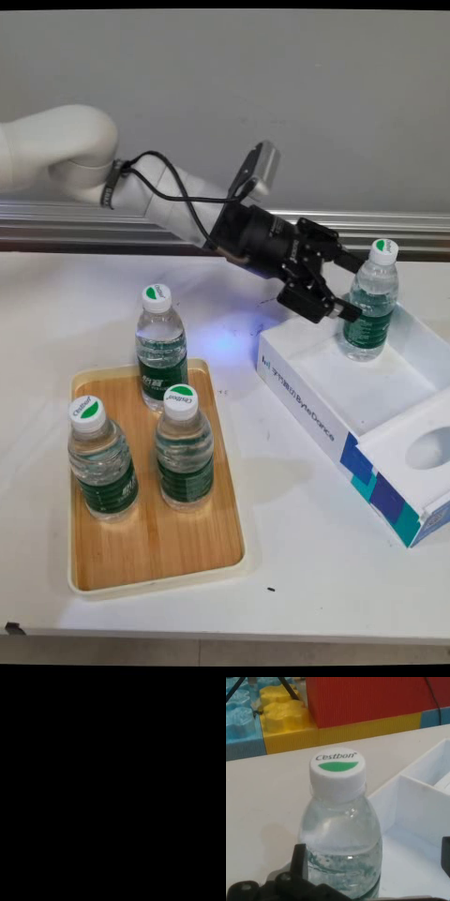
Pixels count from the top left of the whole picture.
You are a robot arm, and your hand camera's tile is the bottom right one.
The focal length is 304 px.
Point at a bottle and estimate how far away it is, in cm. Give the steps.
Position in the image: (340, 838)
Endpoints: (301, 824), (379, 824)
Span in pixels = 379 - 301 = 78 px
Actual span ≈ 5.0 cm
Depth = focal length × actual span / span in pixels = 304 × 5.0 / 78 = 19.5 cm
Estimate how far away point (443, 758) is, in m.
0.400
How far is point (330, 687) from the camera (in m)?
0.741
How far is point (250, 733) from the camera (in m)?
0.789
